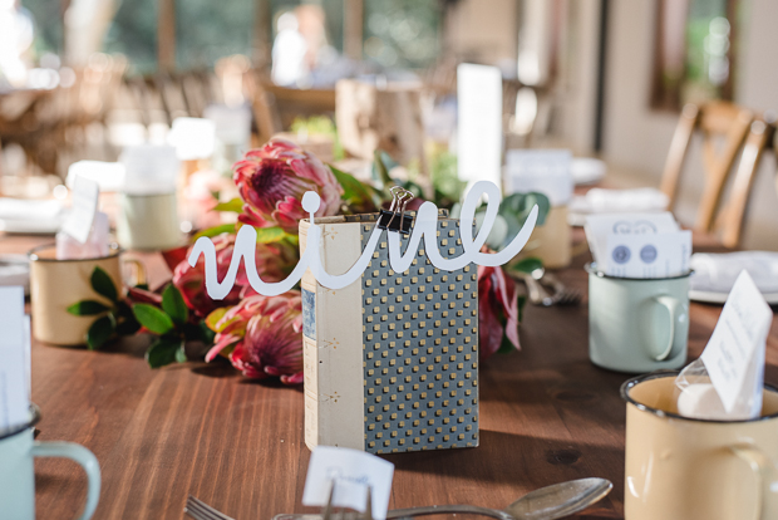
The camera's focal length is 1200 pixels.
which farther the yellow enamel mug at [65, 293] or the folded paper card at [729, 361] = yellow enamel mug
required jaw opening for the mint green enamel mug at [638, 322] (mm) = 82
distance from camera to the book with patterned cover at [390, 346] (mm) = 867
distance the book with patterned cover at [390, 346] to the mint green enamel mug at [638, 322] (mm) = 268
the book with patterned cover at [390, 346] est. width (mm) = 124
